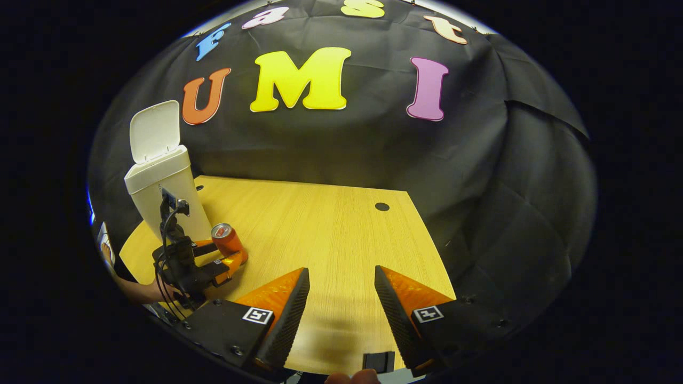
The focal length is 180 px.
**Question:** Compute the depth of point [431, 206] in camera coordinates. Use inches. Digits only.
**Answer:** 29.1

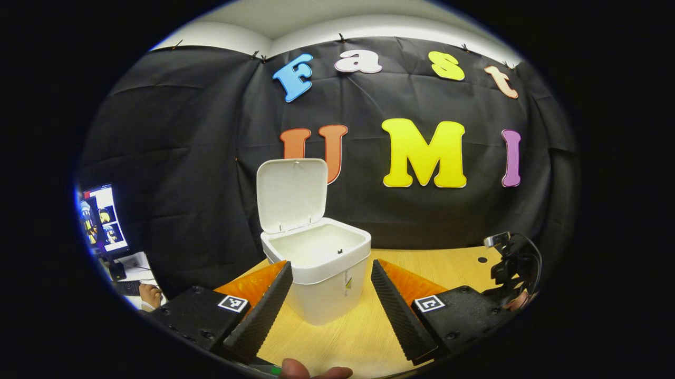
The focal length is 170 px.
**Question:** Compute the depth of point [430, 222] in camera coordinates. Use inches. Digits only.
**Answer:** 24.2

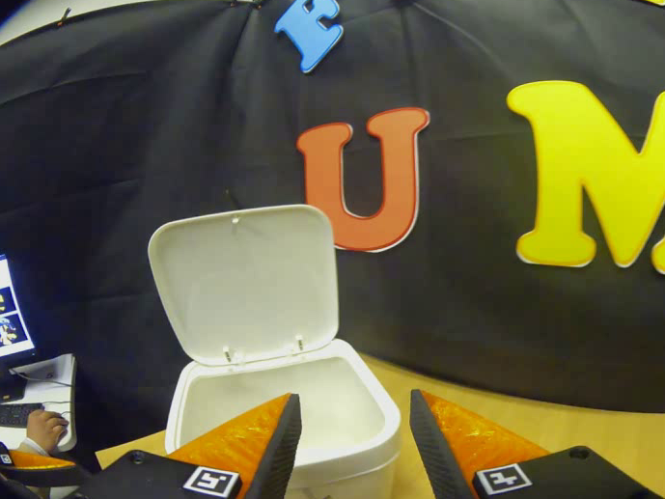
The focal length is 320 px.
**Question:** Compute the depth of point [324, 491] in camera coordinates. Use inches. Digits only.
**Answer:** 7.7

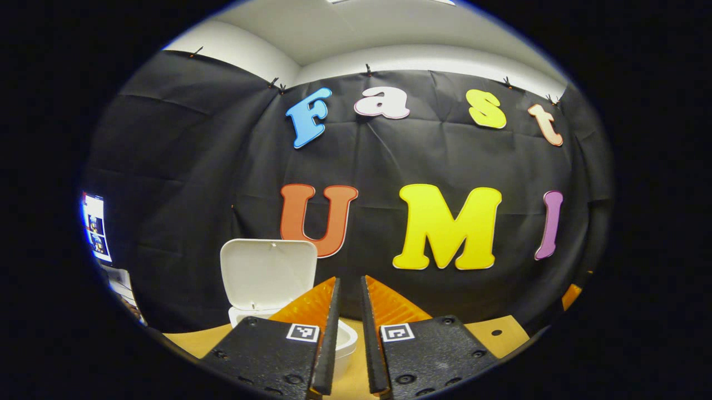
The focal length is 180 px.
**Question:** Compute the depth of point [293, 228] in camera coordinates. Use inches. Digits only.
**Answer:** 24.2

